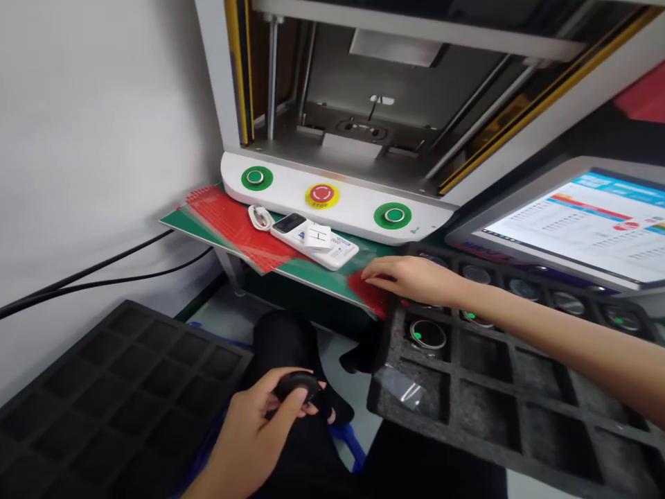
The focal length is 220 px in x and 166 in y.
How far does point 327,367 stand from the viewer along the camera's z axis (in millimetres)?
782

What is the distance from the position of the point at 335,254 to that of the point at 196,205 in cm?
28.8

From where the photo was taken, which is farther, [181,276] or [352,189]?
[181,276]

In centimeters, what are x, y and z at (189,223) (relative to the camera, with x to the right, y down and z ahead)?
(-25.6, -6.3, 35.2)

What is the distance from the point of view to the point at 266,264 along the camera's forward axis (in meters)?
0.338

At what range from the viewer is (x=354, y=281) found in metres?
0.363

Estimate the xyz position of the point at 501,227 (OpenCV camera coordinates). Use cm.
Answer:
(24.6, -4.4, 39.3)

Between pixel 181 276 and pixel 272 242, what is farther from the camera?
pixel 181 276

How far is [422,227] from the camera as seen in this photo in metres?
0.402

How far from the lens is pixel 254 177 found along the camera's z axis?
0.365 meters

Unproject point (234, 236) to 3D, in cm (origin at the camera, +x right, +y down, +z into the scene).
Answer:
(-17.1, -3.0, 35.7)

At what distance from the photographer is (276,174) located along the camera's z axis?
37.8cm

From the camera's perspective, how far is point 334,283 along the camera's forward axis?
35.0 centimetres

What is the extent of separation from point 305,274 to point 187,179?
326 mm

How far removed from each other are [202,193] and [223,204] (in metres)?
0.062

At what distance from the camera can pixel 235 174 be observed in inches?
14.88

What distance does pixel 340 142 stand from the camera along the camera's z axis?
0.405m

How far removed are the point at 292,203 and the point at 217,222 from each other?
141 mm

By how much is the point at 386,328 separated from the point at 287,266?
0.176 m

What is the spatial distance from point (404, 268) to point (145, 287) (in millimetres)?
589
